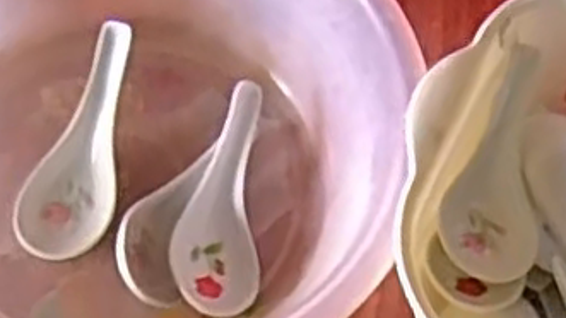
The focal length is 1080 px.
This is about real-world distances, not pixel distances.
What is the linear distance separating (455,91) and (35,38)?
9.51 inches

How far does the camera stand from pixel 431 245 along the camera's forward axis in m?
0.49

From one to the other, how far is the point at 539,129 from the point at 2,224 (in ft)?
0.88

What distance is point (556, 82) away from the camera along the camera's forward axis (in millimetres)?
563

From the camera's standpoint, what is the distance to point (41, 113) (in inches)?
22.67

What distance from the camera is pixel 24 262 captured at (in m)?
0.53

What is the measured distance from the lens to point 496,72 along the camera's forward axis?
0.52 m

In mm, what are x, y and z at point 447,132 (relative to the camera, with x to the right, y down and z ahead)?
(73, -12, 478)

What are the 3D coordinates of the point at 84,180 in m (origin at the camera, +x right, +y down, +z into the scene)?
(-0.101, 0.011, 0.550)

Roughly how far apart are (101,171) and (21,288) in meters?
0.07

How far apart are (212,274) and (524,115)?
0.567 ft

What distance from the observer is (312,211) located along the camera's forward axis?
557mm

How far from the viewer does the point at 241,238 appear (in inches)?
21.07

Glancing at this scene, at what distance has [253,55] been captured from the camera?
1.951 ft

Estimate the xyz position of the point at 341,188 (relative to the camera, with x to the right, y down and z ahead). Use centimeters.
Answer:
(2.9, 1.5, 54.2)

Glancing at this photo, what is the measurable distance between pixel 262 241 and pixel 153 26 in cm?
14.6

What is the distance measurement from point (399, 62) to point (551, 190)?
0.09m

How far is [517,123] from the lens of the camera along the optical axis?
0.53 m
